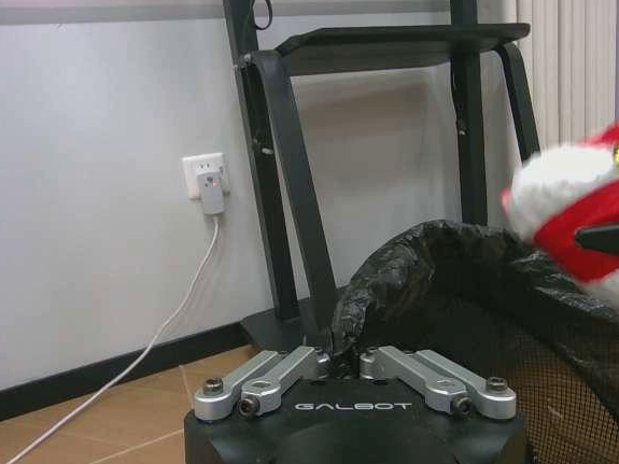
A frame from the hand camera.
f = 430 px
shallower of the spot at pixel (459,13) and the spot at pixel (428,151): the spot at pixel (459,13)
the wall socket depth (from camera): 868 mm
